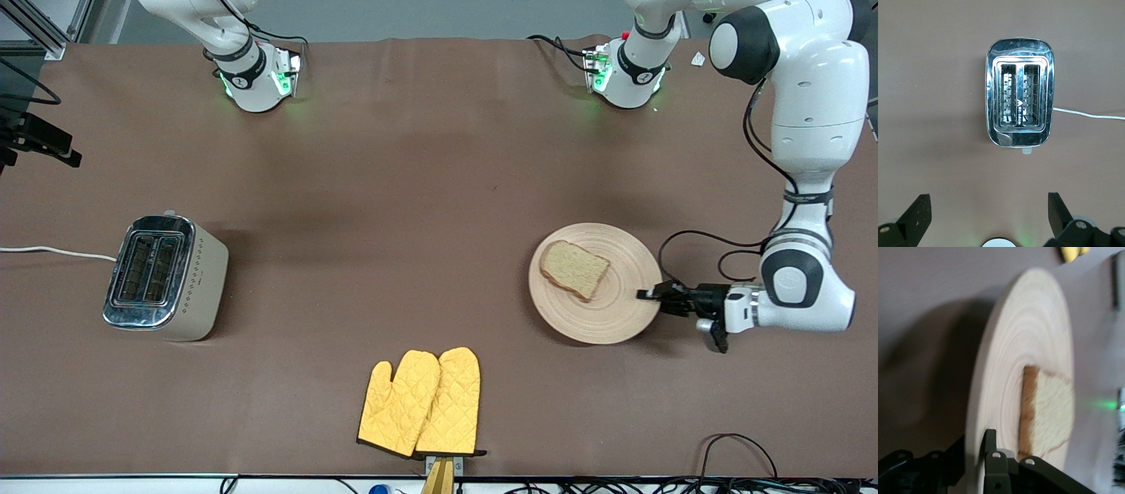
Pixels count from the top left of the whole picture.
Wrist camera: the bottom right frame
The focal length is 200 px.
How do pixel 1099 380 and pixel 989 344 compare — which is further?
pixel 1099 380

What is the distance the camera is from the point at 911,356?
16.0 centimetres

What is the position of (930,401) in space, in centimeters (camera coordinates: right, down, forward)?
(-6.4, 2.7, 17.4)

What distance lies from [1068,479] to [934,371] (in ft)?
0.438

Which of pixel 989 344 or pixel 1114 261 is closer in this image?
pixel 989 344

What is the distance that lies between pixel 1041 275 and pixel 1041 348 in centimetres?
8.3

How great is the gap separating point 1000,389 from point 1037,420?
0.068 m

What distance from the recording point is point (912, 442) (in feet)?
0.528

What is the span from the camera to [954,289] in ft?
0.640

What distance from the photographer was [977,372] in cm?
12.4

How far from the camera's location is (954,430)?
0.642ft

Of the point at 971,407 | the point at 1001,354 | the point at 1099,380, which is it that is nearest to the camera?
the point at 971,407

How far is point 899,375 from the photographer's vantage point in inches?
5.98

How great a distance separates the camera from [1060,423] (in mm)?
284

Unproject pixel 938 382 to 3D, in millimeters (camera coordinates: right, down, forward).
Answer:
(-58, 11, 181)

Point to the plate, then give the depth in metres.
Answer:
[1031,340], 0.229 metres

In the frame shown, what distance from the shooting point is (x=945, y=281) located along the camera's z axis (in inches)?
7.34

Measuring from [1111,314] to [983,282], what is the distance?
0.808 meters
